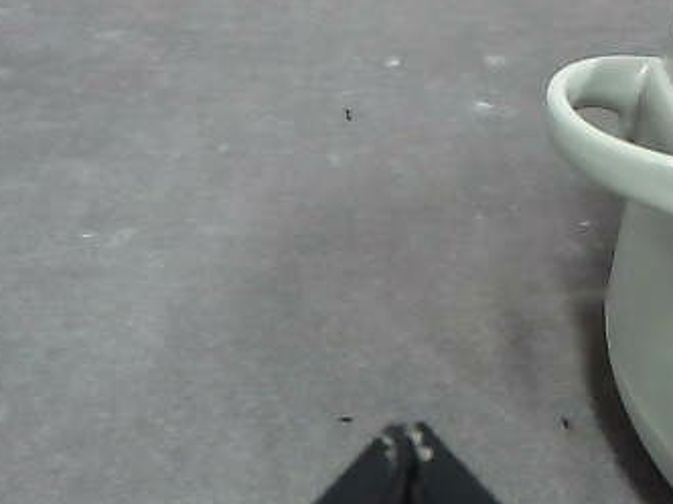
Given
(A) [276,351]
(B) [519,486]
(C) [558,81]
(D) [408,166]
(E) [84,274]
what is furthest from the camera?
(D) [408,166]

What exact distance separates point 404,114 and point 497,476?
0.270m

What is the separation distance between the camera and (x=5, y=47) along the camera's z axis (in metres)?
0.603

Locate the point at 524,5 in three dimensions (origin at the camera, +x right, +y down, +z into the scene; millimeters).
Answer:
(136, -180, 663)

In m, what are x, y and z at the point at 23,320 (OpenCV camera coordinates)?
(-0.117, 0.026, 0.356)

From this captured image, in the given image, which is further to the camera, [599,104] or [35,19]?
[35,19]

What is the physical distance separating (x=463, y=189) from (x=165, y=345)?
0.547ft

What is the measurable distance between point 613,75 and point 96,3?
51.6cm

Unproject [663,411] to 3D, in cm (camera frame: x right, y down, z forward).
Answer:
(8.9, 4.4, 24.3)

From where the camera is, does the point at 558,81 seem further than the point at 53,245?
No

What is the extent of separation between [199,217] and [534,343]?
0.165m

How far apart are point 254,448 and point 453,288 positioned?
0.113 metres

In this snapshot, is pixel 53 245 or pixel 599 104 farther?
pixel 53 245

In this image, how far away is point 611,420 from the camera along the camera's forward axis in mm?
300

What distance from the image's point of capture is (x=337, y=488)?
10.8 cm

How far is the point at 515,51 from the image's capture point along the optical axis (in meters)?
0.588

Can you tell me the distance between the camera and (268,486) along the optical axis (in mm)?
282

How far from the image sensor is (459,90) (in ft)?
1.754

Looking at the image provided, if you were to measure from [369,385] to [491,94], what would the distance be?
0.265 metres

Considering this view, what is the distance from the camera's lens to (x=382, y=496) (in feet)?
0.344

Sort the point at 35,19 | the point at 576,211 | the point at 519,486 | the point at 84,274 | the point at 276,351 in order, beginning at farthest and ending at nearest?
the point at 35,19 > the point at 576,211 > the point at 84,274 > the point at 276,351 > the point at 519,486

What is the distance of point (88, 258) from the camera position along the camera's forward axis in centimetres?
39.2

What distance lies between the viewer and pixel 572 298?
35.9 cm
